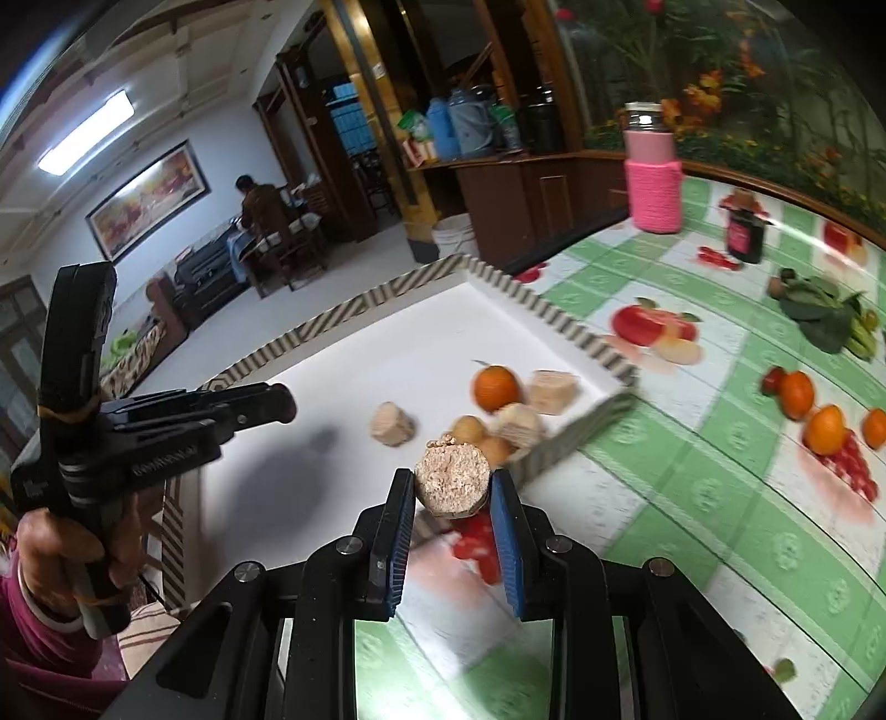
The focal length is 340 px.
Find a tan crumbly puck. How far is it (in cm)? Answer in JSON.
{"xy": [453, 471], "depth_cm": 11.9}
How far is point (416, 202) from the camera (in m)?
1.982
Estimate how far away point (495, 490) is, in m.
0.109
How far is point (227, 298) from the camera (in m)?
3.558
